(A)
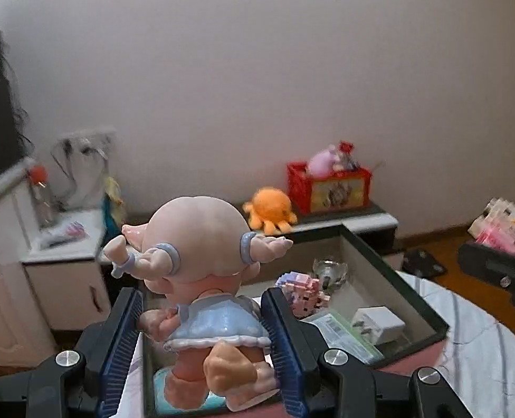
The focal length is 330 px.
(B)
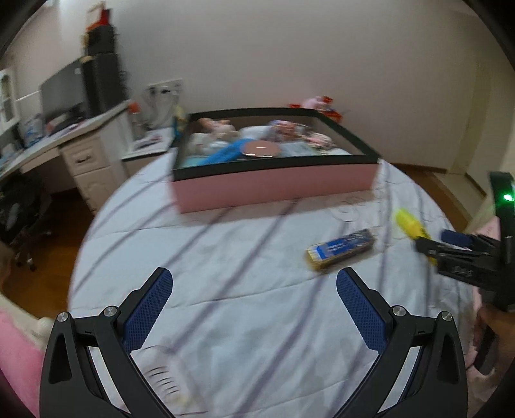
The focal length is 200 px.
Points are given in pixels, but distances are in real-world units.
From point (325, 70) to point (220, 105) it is 80.1 cm.
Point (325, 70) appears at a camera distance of 107.9 cm.
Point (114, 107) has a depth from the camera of 82.5 cm.
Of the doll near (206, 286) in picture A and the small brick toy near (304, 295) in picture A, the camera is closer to the doll.
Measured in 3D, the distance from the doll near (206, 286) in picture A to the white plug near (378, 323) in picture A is 24.7 cm.
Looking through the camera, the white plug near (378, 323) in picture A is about 29.0 cm away.
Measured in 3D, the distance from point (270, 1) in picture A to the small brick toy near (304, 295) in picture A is 125.5 cm.
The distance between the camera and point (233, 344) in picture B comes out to 11.7 cm.
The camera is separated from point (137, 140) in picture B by 106.7 cm.
